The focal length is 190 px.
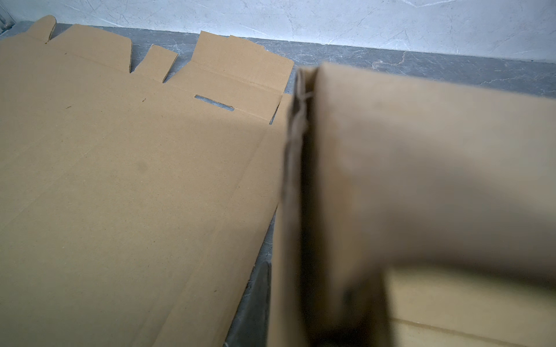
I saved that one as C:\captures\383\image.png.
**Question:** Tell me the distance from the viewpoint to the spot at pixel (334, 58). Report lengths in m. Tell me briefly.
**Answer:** 0.340 m, roughly.

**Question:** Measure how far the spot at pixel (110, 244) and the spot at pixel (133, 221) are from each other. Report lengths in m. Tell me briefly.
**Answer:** Just about 0.021 m.

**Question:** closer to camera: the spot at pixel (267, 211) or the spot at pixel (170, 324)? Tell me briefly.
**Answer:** The spot at pixel (170, 324) is nearer the lens.

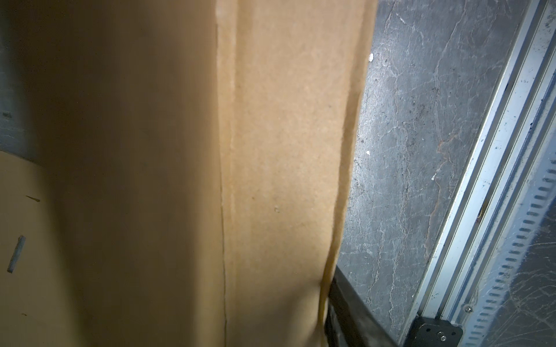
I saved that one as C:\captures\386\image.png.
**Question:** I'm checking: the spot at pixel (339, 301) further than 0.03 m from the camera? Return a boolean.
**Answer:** True

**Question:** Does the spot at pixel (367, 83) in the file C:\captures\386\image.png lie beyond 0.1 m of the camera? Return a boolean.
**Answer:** True

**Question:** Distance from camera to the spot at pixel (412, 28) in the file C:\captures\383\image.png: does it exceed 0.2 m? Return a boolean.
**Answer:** True

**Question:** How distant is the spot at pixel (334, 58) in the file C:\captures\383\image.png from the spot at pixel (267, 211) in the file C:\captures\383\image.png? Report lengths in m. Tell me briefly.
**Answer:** Just about 0.286 m.

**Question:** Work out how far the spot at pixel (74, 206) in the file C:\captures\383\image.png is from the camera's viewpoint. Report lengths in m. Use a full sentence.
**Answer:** The camera is 0.173 m from the spot at pixel (74, 206) in the file C:\captures\383\image.png.

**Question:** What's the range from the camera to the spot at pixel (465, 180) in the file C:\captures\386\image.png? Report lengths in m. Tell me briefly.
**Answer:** Estimated at 0.247 m.

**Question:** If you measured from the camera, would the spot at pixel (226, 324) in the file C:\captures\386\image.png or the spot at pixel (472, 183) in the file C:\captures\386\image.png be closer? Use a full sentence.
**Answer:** The nearer one is the spot at pixel (226, 324) in the file C:\captures\386\image.png.

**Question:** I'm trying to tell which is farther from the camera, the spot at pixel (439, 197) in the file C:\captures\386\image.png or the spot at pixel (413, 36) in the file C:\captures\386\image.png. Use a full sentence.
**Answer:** The spot at pixel (439, 197) in the file C:\captures\386\image.png, it's more distant.

